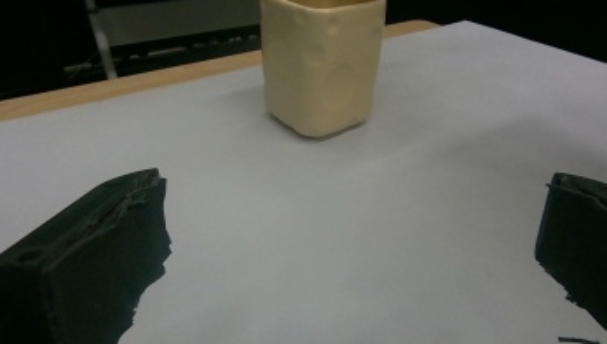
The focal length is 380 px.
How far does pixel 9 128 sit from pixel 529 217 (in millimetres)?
433

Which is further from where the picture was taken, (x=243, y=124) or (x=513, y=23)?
(x=513, y=23)

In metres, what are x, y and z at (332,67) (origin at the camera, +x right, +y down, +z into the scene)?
(0.022, -0.081, 0.292)

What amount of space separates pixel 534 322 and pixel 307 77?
0.22 metres

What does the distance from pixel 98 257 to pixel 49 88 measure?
180.1cm

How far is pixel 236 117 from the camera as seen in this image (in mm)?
365

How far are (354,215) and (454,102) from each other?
218 mm

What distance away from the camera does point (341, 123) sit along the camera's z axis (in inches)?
13.07

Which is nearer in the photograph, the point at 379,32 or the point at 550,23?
the point at 379,32

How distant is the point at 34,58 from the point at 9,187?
1.51m

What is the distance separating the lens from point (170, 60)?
1.99m

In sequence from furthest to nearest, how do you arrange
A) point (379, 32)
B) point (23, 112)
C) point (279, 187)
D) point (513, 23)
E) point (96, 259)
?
point (513, 23) > point (23, 112) > point (379, 32) > point (279, 187) > point (96, 259)

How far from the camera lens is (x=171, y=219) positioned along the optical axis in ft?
0.84

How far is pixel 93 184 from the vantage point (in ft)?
0.93

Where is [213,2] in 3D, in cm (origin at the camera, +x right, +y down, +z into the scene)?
(-40.3, -76.1, 171.0)

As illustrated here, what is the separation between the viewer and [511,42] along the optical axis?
564 mm

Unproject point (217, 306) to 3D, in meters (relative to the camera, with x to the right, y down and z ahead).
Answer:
(-0.046, 0.072, 0.203)

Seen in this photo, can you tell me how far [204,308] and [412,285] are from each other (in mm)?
116

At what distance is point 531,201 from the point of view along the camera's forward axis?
275 mm

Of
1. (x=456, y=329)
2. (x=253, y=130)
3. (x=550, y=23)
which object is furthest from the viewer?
(x=550, y=23)

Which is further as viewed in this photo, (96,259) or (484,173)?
(484,173)

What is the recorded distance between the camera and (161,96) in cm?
39.8

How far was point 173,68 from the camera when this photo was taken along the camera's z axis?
500 mm
